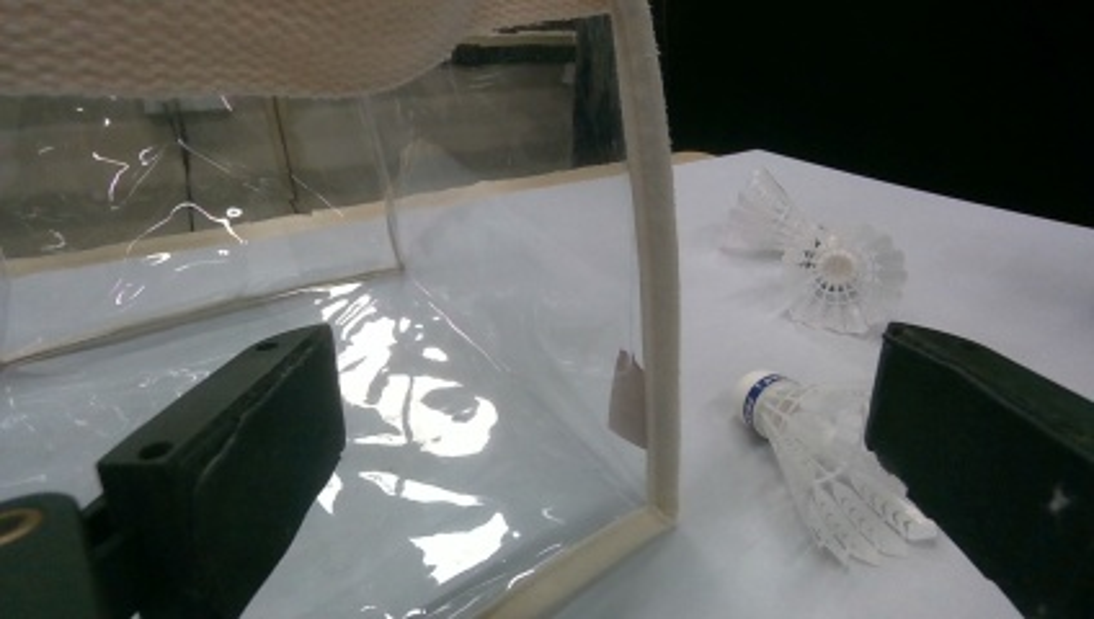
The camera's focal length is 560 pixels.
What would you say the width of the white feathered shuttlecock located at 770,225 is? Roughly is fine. 4 centimeters
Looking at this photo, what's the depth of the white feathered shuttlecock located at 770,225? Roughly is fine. 39 centimeters
